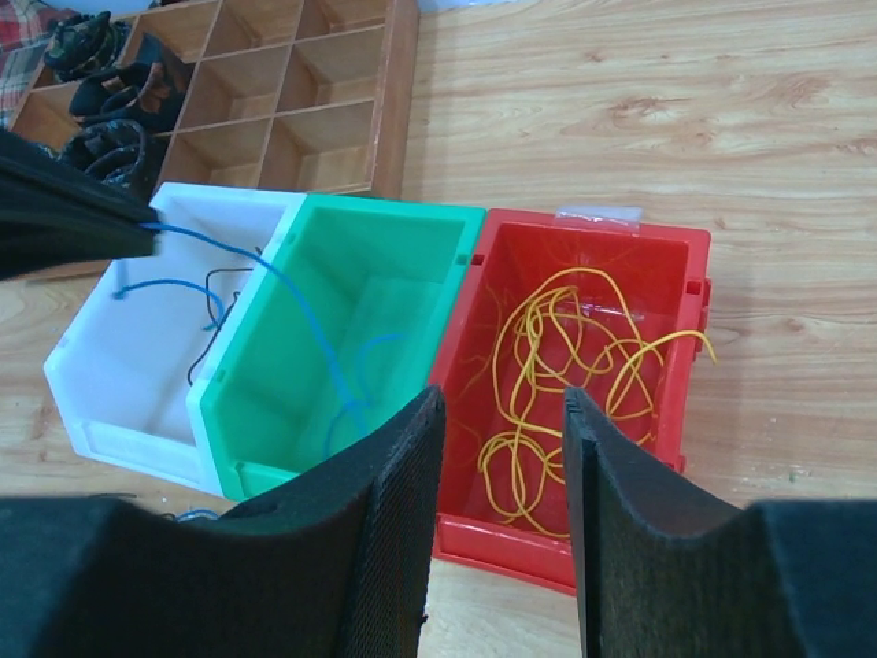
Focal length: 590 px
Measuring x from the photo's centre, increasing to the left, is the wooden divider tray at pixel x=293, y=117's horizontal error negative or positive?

Positive.

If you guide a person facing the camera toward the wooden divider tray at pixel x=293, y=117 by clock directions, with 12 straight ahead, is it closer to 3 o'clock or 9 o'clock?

3 o'clock.

